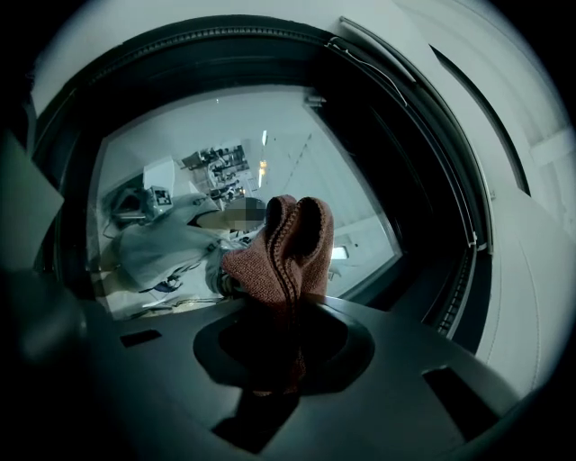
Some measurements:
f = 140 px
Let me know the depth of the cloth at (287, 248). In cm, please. 10 cm
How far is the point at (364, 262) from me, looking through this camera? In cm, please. 185 cm
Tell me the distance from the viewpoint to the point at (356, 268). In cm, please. 204 cm
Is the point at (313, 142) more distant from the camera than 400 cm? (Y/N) N
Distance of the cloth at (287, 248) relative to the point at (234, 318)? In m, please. 0.06 m
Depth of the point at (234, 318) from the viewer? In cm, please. 6 cm
